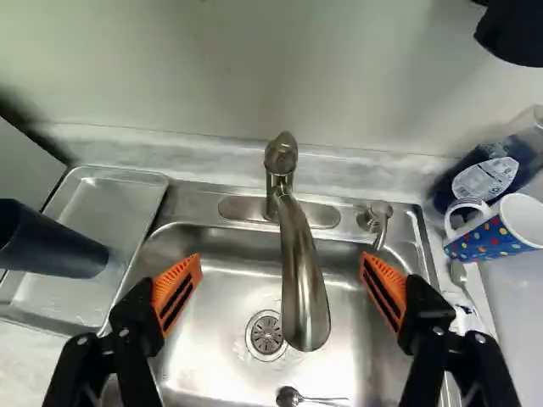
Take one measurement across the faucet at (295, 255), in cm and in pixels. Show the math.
True span ≈ 23.9 cm
Edges: (277, 138), (310, 350)
Span in the image = √((310 − 277)² + (350 − 138)²) = 215 px
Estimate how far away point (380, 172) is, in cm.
41.3
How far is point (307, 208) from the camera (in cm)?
44.6
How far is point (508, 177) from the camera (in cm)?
29.2
